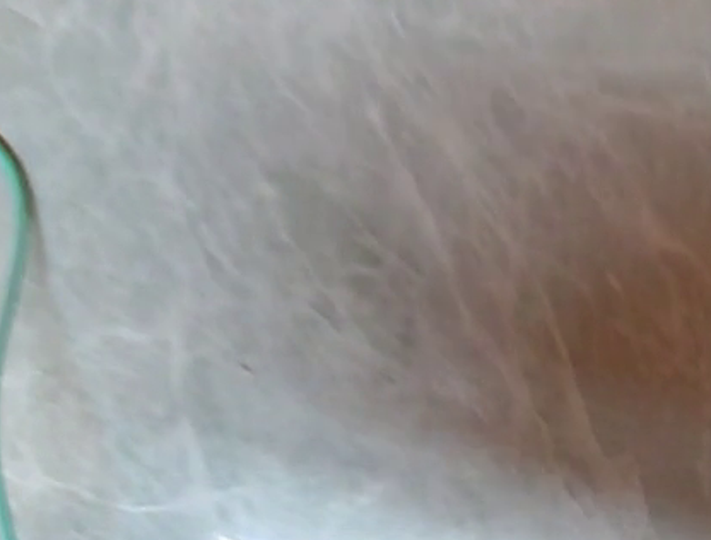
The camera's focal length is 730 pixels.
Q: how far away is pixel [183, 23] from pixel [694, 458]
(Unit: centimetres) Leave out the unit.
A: 15.3
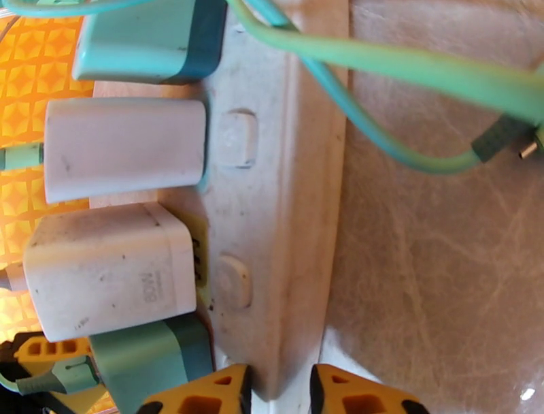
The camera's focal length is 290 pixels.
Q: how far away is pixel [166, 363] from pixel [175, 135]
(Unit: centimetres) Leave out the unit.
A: 7.7
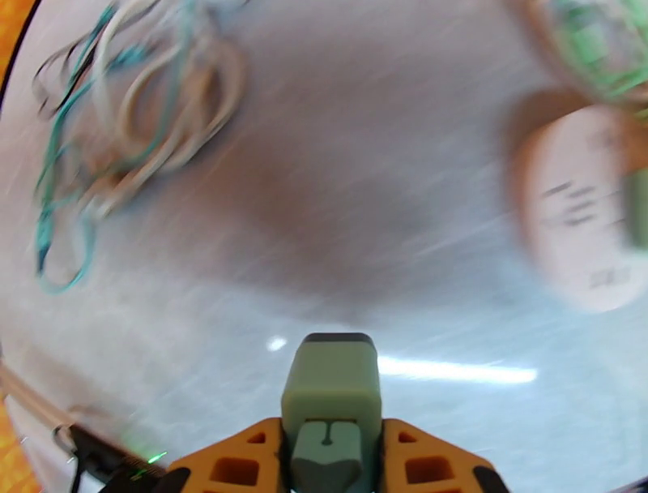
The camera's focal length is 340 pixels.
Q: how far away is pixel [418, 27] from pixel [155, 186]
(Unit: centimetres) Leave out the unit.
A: 17.3
